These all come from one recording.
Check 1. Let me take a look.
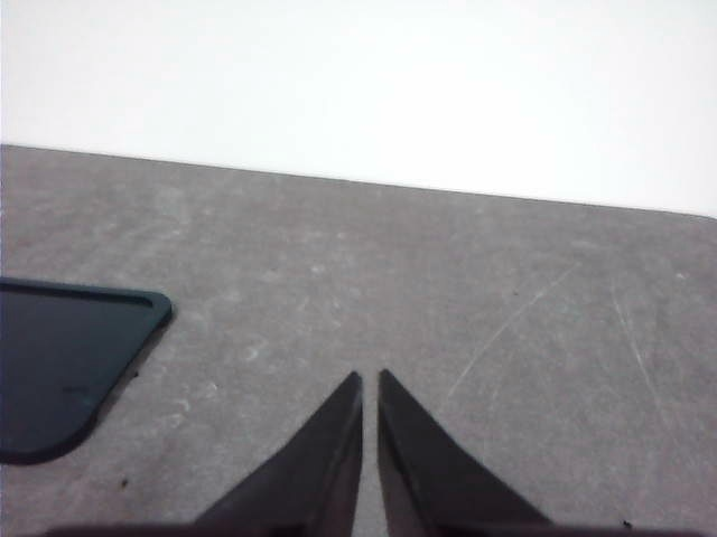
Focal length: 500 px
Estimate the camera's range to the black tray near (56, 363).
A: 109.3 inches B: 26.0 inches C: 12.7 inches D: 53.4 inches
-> C
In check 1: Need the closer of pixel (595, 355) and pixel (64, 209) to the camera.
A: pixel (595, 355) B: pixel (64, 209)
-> A
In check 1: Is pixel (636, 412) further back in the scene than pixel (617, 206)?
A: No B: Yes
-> A
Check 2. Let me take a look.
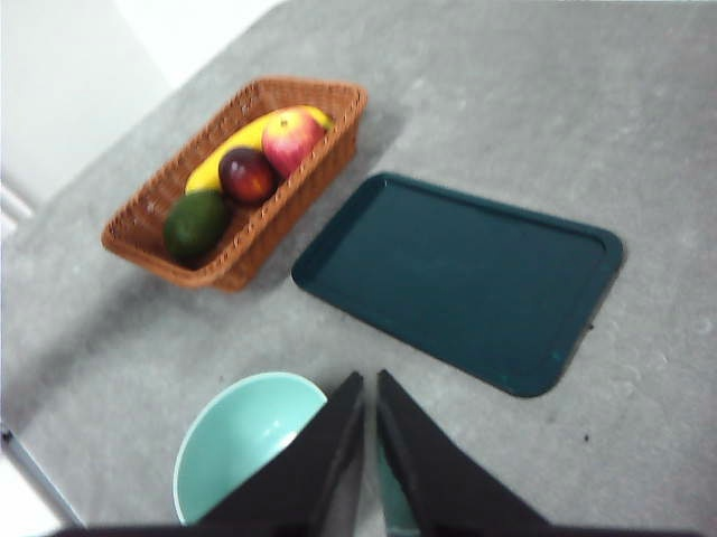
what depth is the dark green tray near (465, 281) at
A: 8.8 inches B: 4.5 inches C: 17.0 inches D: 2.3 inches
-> C
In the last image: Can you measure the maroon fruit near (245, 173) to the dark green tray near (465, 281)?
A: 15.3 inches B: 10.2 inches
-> B
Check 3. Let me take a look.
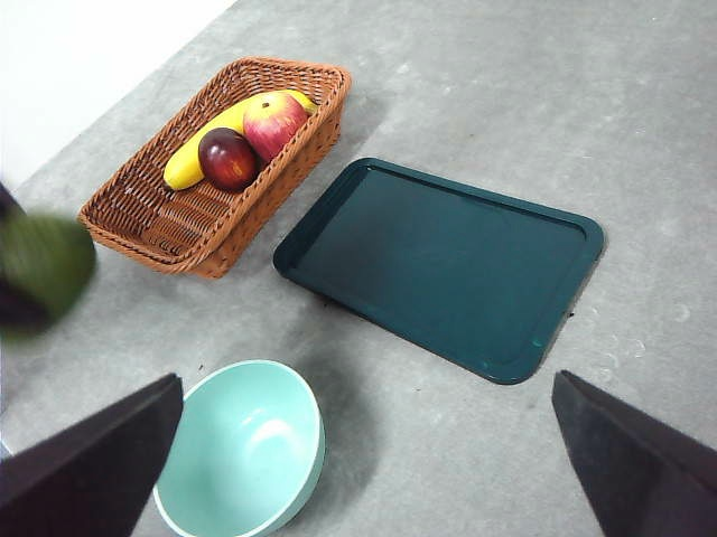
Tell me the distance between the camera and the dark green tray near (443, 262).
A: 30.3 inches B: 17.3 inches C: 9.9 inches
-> B
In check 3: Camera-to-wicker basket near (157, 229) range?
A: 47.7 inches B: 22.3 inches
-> B
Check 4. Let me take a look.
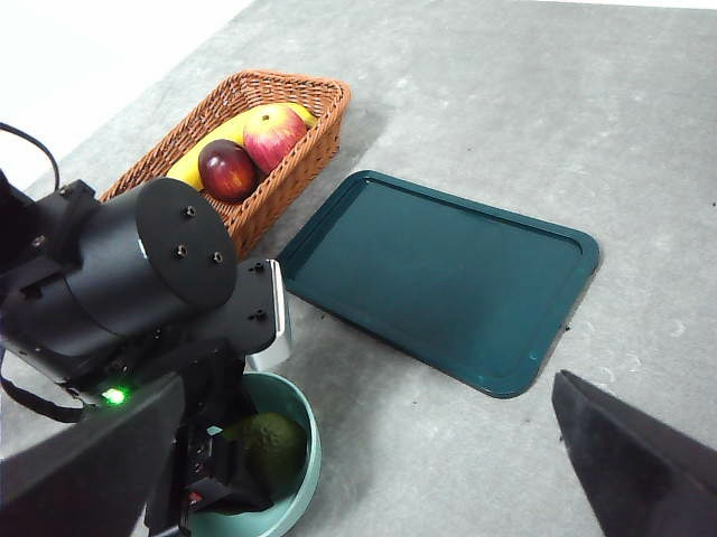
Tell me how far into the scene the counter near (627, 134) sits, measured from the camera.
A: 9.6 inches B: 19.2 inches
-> B
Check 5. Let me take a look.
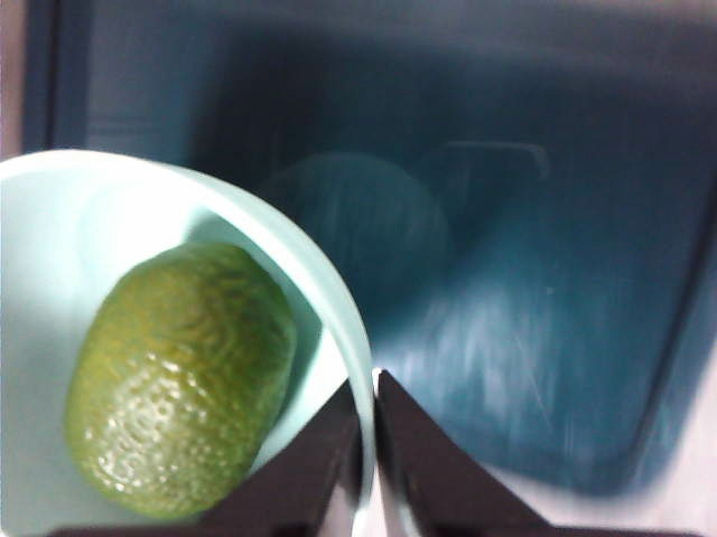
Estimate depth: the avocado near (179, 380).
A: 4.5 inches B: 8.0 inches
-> A
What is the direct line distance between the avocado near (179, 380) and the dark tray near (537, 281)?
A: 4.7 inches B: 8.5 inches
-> A
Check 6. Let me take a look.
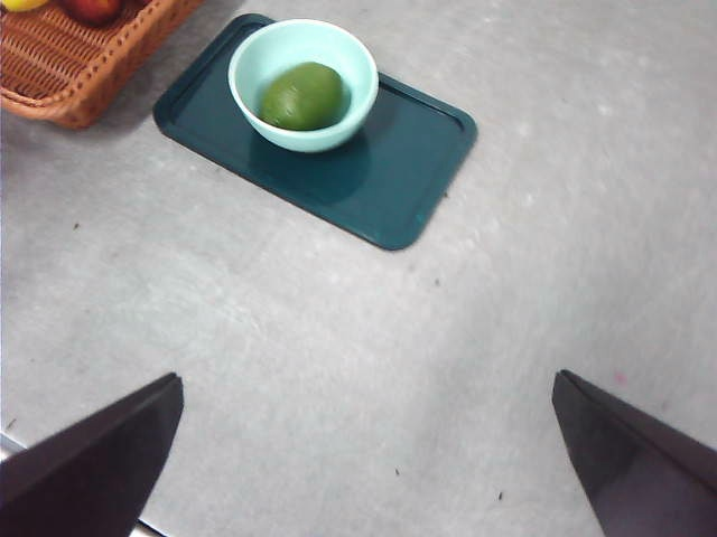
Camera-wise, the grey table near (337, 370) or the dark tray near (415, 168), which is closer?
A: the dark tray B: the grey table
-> B
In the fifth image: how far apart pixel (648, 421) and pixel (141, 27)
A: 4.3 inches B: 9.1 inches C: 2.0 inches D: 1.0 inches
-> B
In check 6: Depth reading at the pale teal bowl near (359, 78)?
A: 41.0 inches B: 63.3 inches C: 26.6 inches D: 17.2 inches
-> D
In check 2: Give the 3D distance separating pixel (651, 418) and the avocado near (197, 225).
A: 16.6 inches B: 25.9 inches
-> A
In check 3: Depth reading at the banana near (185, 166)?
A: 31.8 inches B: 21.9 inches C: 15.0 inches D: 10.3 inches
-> B
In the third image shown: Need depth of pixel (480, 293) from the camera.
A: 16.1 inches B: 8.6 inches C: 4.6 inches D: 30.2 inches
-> A
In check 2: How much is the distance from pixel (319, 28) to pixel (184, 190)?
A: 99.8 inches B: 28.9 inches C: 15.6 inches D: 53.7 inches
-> C
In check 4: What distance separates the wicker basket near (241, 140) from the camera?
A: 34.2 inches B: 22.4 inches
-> B
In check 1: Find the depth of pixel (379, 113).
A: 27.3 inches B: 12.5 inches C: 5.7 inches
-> A
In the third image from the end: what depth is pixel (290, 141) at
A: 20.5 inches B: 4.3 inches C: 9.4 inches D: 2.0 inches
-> A
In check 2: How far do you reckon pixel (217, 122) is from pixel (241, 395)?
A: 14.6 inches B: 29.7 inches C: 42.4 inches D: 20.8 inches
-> A
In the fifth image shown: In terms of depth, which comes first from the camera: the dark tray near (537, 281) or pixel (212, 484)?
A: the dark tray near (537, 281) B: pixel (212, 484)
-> B
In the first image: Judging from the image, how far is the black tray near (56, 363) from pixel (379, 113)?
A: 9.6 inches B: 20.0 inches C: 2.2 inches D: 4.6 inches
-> B
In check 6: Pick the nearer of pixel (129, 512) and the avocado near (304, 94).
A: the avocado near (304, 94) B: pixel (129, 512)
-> B
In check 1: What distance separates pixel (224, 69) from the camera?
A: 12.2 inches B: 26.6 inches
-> B
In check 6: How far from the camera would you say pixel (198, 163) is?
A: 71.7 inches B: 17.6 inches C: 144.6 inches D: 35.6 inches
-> B
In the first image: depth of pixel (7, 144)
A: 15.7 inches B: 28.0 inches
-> B
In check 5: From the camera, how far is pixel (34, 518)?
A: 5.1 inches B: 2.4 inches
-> A
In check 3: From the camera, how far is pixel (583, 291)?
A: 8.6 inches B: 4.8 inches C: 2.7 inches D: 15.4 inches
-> D
